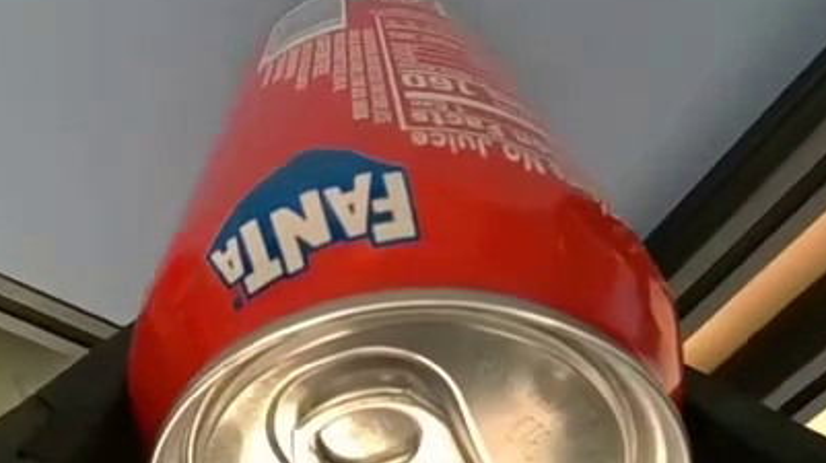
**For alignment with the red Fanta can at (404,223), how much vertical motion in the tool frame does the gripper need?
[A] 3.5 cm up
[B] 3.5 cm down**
A

